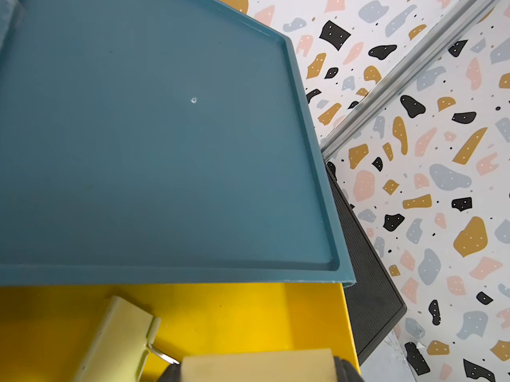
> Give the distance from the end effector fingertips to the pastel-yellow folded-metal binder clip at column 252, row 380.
0.7 in
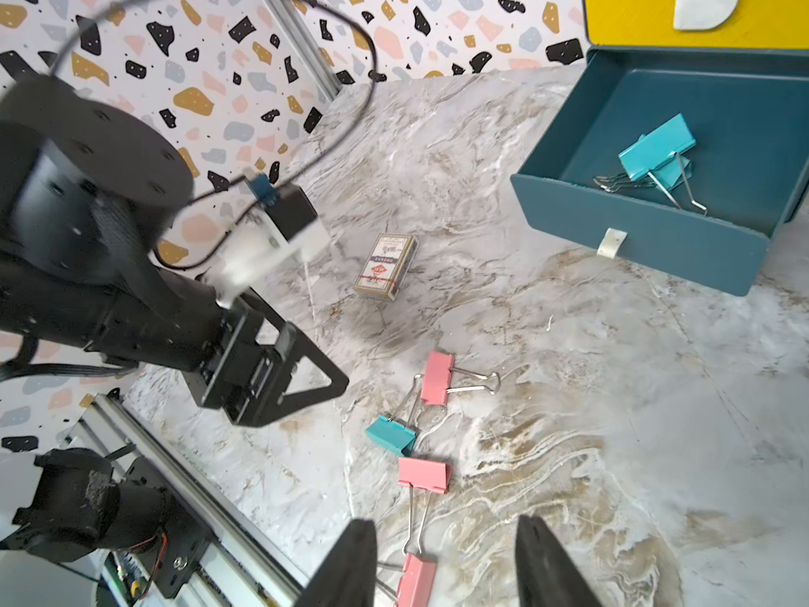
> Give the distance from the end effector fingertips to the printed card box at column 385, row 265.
16.9 in
